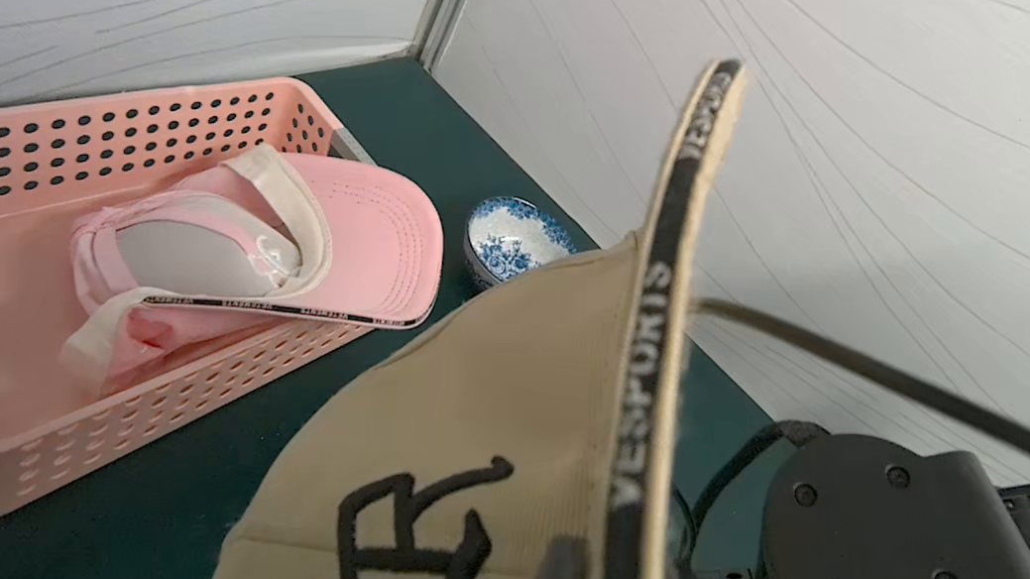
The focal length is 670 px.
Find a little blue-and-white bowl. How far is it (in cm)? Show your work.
Position in the image: (517, 243)
Edge pixels: (466, 253), (552, 218)
Span in pixels = sqrt((552 - 466)^2 + (253 - 218)^2) = 93 px
Physical span: about 9.3 cm
Distance = focal length * physical span / span in pixels = 670 * 9.3 / 93 = 67.0 cm
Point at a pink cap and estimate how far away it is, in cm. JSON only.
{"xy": [377, 243], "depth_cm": 47.8}
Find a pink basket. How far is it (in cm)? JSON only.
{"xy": [79, 142], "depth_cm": 45.8}
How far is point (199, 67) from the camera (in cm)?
64.5
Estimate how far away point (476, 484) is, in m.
0.129
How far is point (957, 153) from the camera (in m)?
0.610
